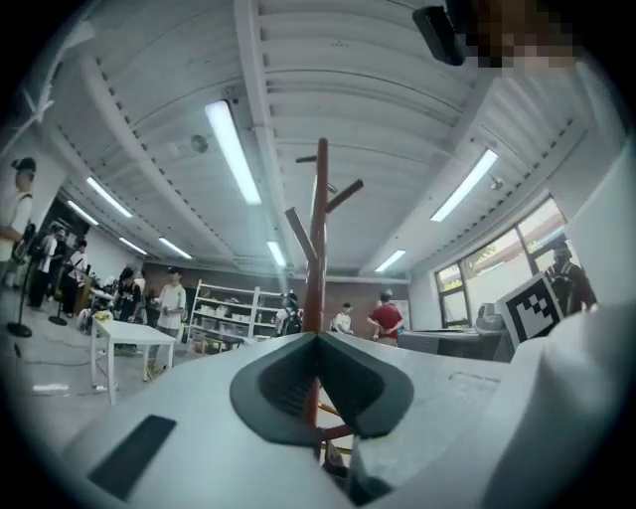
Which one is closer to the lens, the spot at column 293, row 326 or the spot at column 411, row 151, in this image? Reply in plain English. The spot at column 411, row 151 is closer.
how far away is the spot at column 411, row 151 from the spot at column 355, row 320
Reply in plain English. They're about 13.7 ft apart.
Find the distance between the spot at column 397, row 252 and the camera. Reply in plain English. Roughly 9.1 ft.
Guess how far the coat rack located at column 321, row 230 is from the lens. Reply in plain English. Estimated at 0.9 ft.
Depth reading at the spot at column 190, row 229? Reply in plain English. Roughly 9.7 ft from the viewpoint.
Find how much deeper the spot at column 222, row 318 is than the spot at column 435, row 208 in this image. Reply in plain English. Something like 5.0 ft.
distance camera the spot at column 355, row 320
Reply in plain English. 13.6 ft from the camera.
